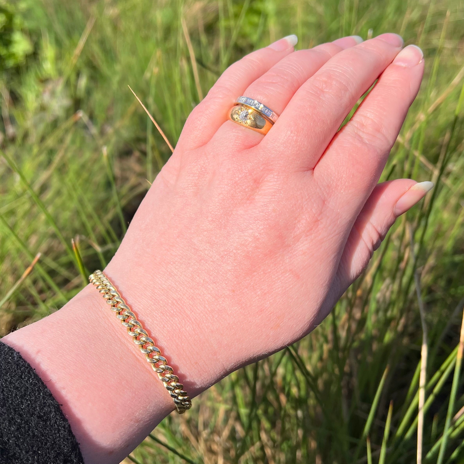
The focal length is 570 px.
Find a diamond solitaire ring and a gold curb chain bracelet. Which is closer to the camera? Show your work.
Diamond solitaire ring: at (252, 115), depth ≈ 23.6 cm
Gold curb chain bracelet: at (141, 340), depth ≈ 21.0 cm
Compare the depths: 21.0 < 23.6
Closer: gold curb chain bracelet
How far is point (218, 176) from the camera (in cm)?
23.1
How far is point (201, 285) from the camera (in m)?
0.219
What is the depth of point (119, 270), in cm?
22.9
